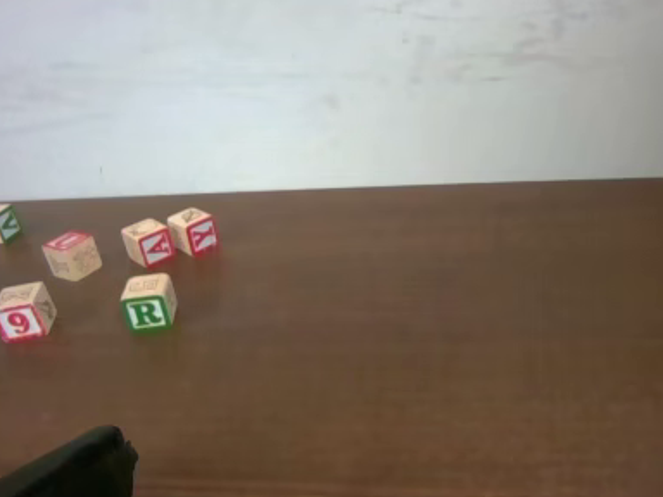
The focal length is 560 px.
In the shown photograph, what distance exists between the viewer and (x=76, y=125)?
63.7cm

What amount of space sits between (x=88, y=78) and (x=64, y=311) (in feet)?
0.881

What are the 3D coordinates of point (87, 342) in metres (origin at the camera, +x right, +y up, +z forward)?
(-0.176, -0.069, 0.430)

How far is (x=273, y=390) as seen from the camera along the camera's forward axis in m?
0.360

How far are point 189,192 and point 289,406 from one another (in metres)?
0.380

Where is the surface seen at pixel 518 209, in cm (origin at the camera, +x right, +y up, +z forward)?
(18.9, 3.9, 54.5)

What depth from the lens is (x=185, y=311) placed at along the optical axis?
0.452 m

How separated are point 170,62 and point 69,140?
0.151 meters

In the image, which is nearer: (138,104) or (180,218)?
(180,218)

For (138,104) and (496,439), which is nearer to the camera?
(496,439)

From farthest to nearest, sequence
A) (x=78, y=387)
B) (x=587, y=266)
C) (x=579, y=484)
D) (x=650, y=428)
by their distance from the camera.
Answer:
(x=587, y=266)
(x=78, y=387)
(x=650, y=428)
(x=579, y=484)

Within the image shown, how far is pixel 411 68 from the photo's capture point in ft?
1.853

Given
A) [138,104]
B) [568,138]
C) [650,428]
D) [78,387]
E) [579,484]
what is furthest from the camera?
[138,104]

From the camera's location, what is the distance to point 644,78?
1.772ft

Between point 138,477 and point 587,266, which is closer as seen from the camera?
point 138,477

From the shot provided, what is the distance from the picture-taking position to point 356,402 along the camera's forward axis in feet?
1.119

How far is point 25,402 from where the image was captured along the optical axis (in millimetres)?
379

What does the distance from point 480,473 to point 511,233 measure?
0.271 meters

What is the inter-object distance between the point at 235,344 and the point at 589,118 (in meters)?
0.428

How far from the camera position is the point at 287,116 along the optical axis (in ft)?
1.982

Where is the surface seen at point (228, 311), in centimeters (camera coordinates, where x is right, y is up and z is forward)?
(-7.8, -4.9, 44.5)

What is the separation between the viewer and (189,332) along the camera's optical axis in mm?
426

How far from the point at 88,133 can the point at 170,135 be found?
0.291 ft
